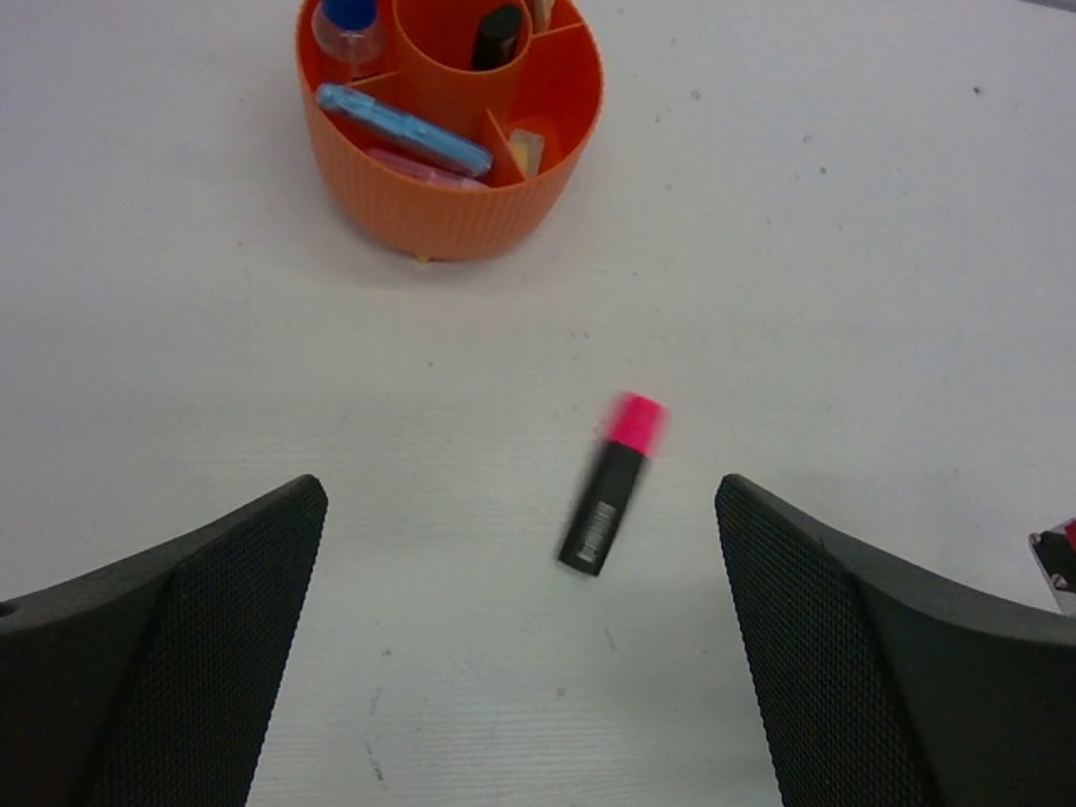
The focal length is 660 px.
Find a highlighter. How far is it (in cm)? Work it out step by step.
Pixel: (636, 419)
Edges: (576, 569), (646, 398)
Span in the image = sqrt((646 - 576)^2 + (569 - 398)^2) = 185 px
True span ≈ 10.8 cm
Distance = focal length * true span / span in the image = 660 * 10.8 / 185 = 38.5 cm
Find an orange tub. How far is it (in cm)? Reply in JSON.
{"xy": [547, 91], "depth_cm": 37.6}
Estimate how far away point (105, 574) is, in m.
0.09
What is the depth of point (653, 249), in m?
0.42
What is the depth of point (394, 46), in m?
0.29
